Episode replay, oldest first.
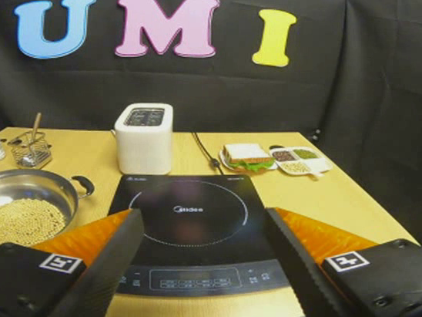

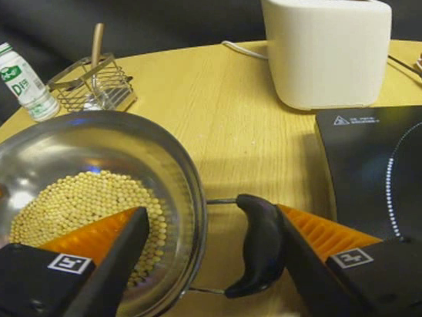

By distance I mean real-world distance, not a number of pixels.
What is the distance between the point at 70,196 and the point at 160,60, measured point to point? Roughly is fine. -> 17 inches.
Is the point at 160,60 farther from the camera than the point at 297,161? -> Yes.
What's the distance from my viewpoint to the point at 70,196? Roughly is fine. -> 8 inches.
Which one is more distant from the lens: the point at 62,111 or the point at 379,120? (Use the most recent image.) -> The point at 62,111.
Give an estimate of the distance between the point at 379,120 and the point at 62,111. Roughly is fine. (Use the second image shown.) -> 22 inches.
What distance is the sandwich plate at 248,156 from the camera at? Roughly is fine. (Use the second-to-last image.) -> 23 inches.
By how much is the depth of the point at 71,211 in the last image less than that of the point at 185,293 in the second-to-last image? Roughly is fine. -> 2 inches.
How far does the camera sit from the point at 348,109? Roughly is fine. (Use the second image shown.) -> 8 inches.
